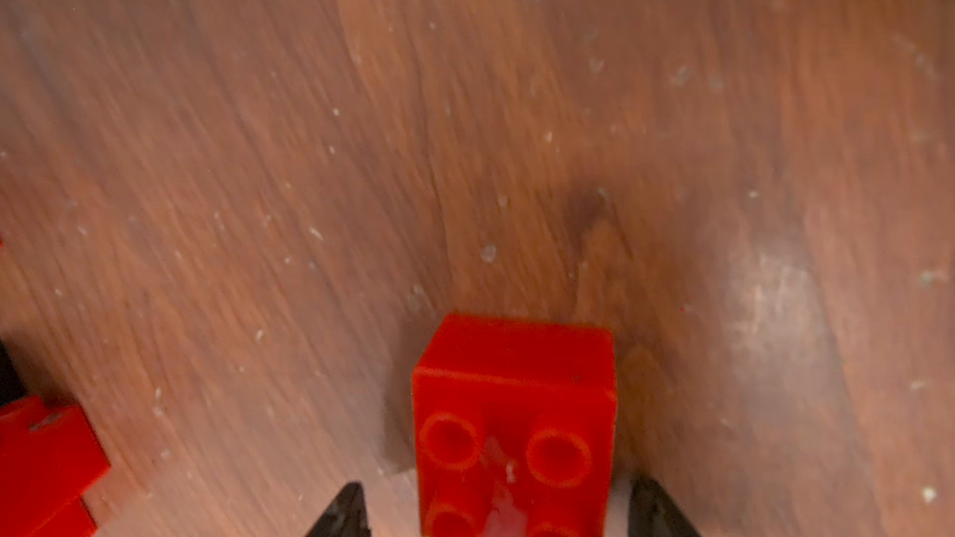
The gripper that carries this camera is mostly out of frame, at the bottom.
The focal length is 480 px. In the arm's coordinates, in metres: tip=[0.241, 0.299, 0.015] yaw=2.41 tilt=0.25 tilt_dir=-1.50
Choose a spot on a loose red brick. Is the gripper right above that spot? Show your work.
Loose red brick: at (513, 440)
Spot straight below the gripper: (506, 510)
Error right in the image ≈ 0.003 m
Error up in the image ≈ 0.024 m
Image right, in the arm's axes = (cos(yaw), sin(yaw)) = (cos(2.41), sin(2.41)) = (-0.744, 0.668)
Image up, in the arm's axes = (-sin(yaw), cos(yaw)) = (-0.668, -0.744)
Move = error right × image right + error up × image up = 0.003 × (-0.744, 0.668) + 0.024 × (-0.668, -0.744) = (-0.018, -0.016) m
New position = tip + move = (0.241, 0.299) + (-0.018, -0.016) = (0.223, 0.283) m
Length of the move = √((-0.018)² + (-0.016)²) = 0.024 m
Lined up (within 0.02 m)? 0.024 ≥ 0.02, so no
